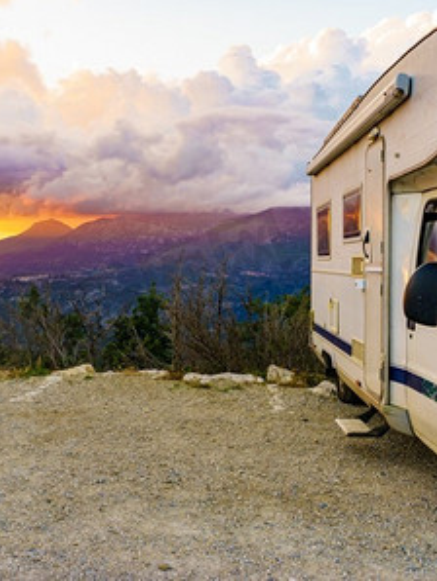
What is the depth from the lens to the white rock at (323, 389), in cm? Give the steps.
Opposite edges: (310, 388), (335, 394)
Actual size across the line of sight ≈ 34.1 cm
Size in the image = √((335 − 310)² + (394 − 388)²) = 26 px
Focal length ≈ 700 px
Depth = focal length × actual size ÷ size in the image = 700 × 34.1 ÷ 26 = 918.1 cm
